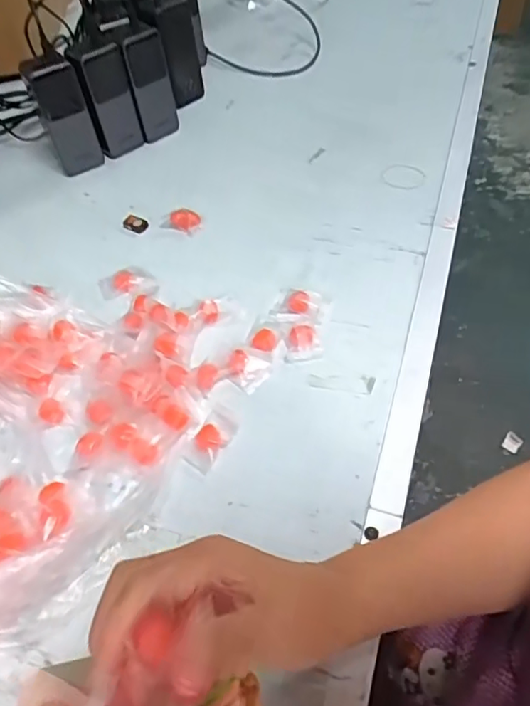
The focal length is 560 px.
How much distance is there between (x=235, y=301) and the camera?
0.537 meters

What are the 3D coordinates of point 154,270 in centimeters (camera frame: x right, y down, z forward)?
(-11.7, -8.8, 59.2)

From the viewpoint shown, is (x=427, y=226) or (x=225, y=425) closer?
(x=225, y=425)

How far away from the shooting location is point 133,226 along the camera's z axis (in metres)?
0.636

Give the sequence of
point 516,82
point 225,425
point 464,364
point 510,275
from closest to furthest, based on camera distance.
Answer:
point 225,425 → point 464,364 → point 510,275 → point 516,82

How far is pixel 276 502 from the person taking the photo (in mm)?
410

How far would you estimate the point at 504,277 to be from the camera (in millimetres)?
1549

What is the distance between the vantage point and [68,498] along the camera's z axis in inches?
15.78

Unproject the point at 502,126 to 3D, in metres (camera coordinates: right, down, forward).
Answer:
(0.885, -0.844, 2.079)

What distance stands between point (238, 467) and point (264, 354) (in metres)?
0.111

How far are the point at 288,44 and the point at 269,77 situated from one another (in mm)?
135

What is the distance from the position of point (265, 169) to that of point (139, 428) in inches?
16.03

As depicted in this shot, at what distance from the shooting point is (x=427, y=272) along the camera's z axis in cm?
55.9

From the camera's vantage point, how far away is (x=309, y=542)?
0.385 metres

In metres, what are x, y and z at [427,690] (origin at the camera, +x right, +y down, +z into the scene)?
(0.113, 0.234, 0.389)

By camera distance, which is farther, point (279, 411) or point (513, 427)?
point (513, 427)

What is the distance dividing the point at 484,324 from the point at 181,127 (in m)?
0.981

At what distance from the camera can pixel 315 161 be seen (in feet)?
2.337

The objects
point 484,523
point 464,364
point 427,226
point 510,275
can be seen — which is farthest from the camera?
point 510,275

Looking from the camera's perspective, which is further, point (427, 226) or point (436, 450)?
point (436, 450)

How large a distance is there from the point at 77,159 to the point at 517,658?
2.304 ft

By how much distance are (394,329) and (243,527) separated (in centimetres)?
23.2

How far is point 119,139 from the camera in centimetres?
73.3
